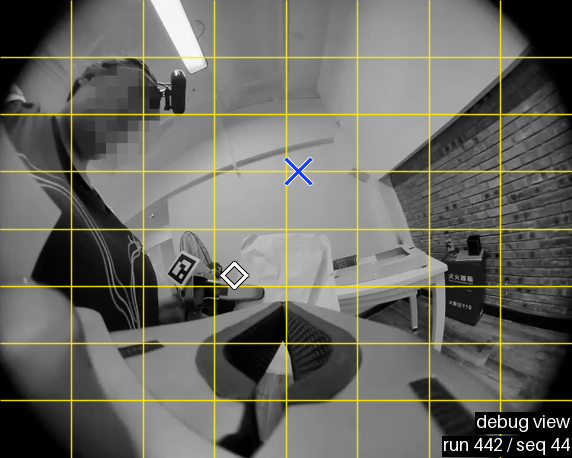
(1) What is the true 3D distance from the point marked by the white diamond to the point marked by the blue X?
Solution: 1.29 m
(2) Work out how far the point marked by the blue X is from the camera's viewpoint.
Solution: 1.43 m
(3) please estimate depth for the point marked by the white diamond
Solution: 1.27 m
